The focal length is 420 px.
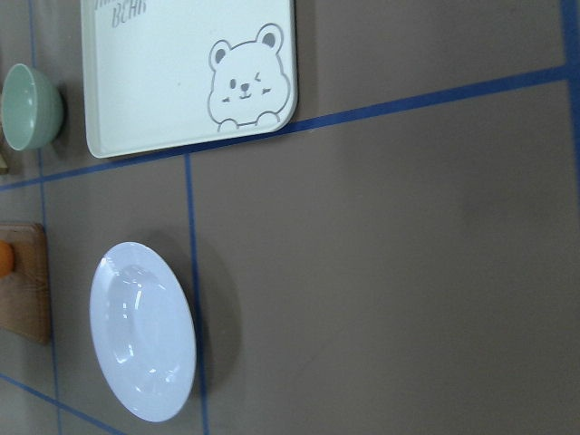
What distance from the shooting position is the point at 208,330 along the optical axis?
0.496 meters

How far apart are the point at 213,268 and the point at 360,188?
211mm

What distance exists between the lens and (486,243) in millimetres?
306

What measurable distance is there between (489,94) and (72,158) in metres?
0.624

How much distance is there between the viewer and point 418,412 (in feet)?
1.122

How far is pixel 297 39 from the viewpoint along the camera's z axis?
401mm

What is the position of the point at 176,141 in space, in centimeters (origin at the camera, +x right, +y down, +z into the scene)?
(-13.8, -9.0, 50.7)

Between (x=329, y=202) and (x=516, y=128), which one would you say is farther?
(x=329, y=202)

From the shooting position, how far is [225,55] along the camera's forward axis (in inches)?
17.97

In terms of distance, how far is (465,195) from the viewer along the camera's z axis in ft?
1.029

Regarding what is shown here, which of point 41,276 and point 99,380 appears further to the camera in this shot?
point 41,276

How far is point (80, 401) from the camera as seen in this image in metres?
0.691

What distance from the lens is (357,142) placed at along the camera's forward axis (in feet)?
1.204

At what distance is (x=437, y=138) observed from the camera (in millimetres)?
324

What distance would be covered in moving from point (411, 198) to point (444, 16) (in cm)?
14.1

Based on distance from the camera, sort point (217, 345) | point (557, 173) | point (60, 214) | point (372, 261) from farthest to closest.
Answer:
point (60, 214)
point (217, 345)
point (372, 261)
point (557, 173)

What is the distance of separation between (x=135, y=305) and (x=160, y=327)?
0.057 m

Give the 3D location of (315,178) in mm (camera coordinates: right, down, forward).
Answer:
(24, -36, 396)

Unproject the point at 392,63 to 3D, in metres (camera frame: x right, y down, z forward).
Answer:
(0.084, -0.125, 0.344)

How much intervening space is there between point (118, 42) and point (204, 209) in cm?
28.6

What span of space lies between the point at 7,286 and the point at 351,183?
0.781 meters

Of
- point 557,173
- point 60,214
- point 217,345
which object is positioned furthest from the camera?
point 60,214

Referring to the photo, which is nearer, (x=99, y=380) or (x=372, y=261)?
(x=372, y=261)
